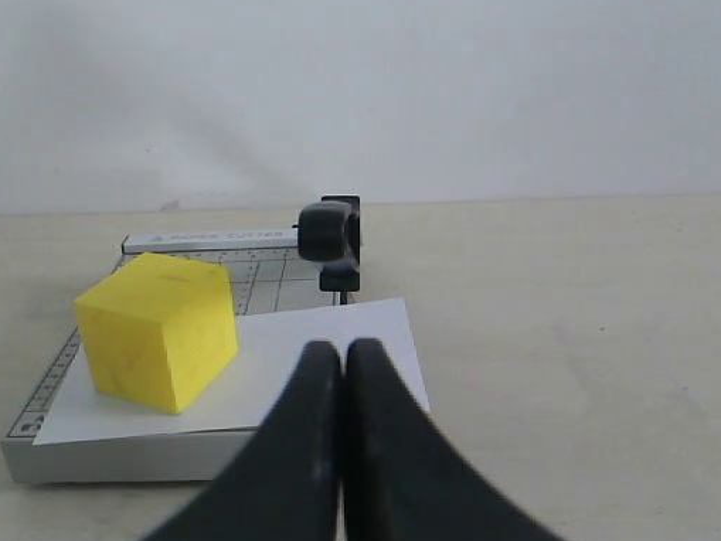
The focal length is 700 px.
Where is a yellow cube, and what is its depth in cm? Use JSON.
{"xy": [157, 320], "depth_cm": 36.2}
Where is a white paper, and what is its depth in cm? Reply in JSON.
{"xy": [242, 394], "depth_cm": 39.5}
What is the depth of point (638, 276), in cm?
54.9
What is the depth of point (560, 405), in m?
0.425
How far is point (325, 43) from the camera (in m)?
0.631
